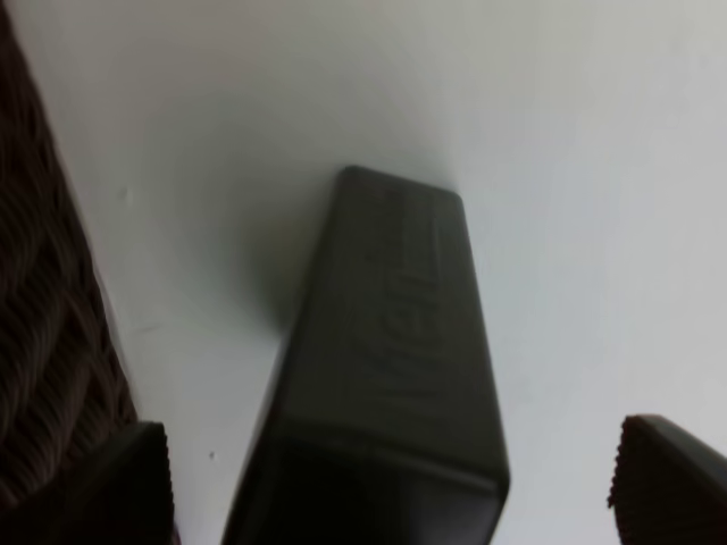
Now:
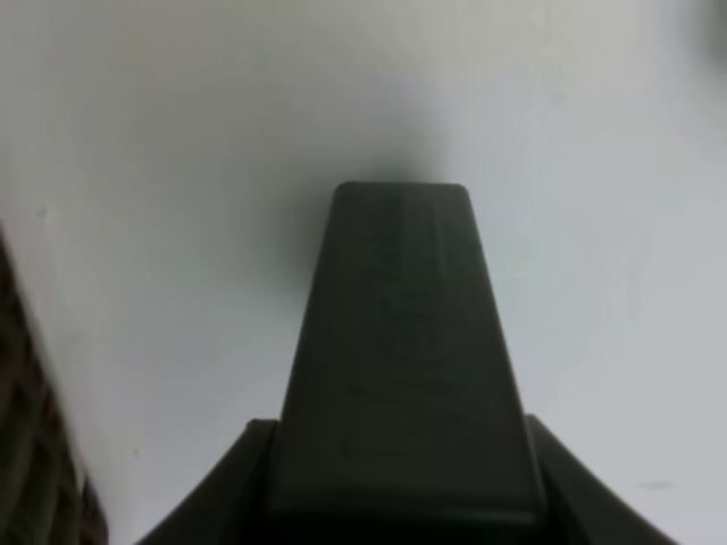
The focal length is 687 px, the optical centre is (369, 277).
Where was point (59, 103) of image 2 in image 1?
[142, 70]
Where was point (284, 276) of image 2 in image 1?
hidden
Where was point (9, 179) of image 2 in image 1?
[88, 156]
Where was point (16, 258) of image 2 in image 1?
[93, 241]
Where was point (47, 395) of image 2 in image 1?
[122, 390]
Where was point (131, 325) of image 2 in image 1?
[210, 313]
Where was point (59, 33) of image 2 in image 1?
out of view
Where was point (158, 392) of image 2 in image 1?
[236, 386]
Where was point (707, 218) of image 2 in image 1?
out of view
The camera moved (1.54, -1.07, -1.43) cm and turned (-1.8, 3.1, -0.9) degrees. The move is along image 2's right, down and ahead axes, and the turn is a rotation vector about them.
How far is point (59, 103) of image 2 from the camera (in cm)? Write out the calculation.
Same point in image 1: (142, 70)
Lens distortion: small
Without the rotation = (142, 70) rotated by (1.8, -3.1, 0.9) degrees = (101, 38)
Shift in y = 38 - 103 = -65 px
Pixels from centre = 38 - 277 = -239 px
Depth = (focal length · move down - pixels from centre · move ahead) / shift = (687 · (-1.07) - (-239) · (-1.43)) / (-65) = (-735.09 - 341.77) / (-65) = -1076.86 / (-65) = 16.6 cm
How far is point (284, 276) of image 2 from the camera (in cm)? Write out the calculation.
Same point in image 1: hidden, so can't triangulate
Estimated depth ≈ 19.4 cm
